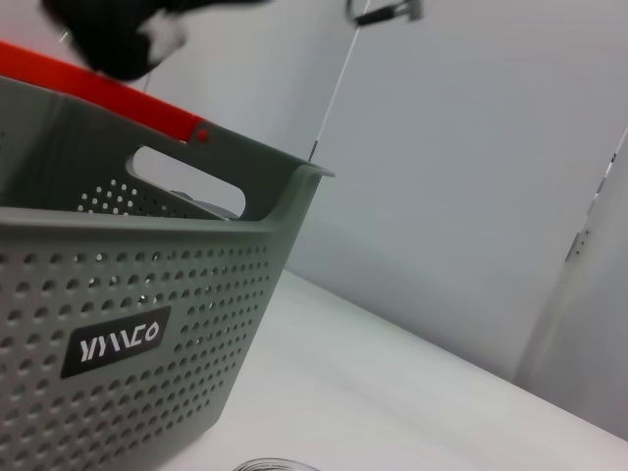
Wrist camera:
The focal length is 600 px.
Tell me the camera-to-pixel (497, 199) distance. Close to 32.6 inches.
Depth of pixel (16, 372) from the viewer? That's 8.3 inches.
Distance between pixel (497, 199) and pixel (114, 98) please Best guess: 21.6 inches.
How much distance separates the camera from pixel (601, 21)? Roughly 30.5 inches.
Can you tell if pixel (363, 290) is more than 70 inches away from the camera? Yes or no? no
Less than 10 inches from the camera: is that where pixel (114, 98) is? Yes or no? no
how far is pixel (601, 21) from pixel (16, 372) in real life About 31.9 inches, straight-line.
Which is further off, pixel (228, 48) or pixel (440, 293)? Pixel (440, 293) is farther.
